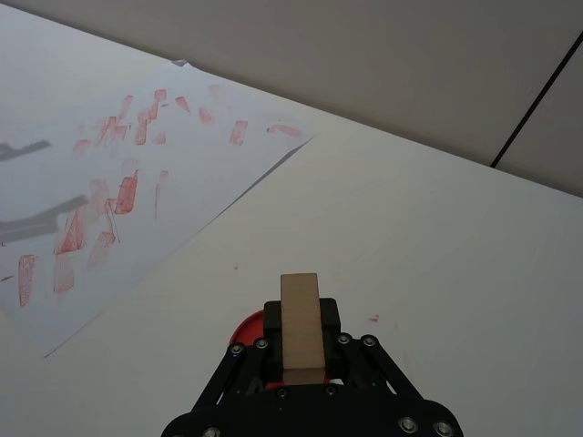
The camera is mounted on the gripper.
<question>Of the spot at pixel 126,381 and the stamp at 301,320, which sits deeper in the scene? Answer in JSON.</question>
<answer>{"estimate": "spot at pixel 126,381"}</answer>
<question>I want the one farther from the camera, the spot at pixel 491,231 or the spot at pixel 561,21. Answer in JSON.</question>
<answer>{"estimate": "spot at pixel 491,231"}</answer>
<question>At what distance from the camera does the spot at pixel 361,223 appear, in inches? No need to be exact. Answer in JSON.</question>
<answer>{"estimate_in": 12}</answer>
